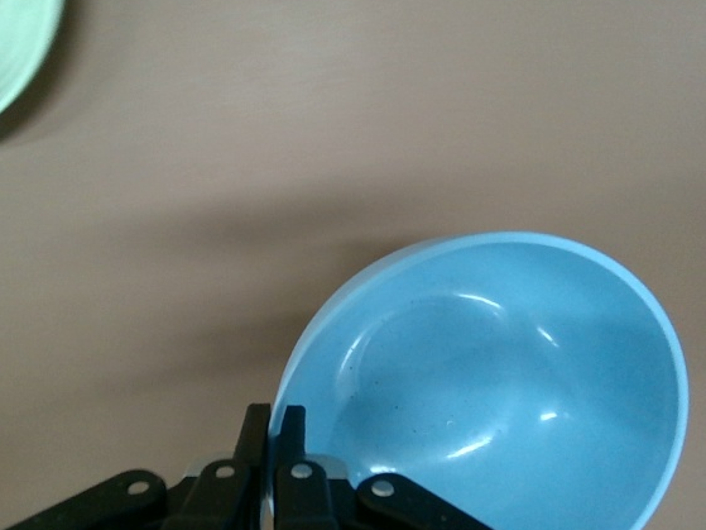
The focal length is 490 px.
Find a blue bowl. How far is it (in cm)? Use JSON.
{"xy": [502, 369], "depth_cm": 18.1}
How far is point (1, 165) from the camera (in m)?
0.272
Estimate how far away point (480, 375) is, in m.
0.182
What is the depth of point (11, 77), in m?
0.250
